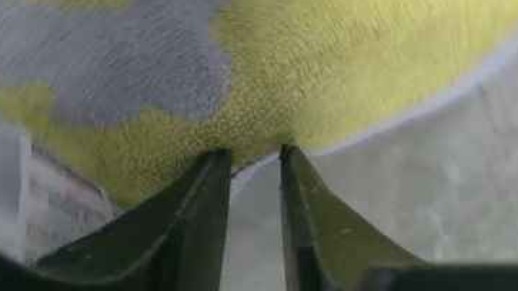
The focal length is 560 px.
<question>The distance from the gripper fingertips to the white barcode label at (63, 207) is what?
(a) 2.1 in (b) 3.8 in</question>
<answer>a</answer>
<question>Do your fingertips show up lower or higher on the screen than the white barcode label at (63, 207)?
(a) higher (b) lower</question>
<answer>a</answer>
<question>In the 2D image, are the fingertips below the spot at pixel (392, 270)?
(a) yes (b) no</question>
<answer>b</answer>
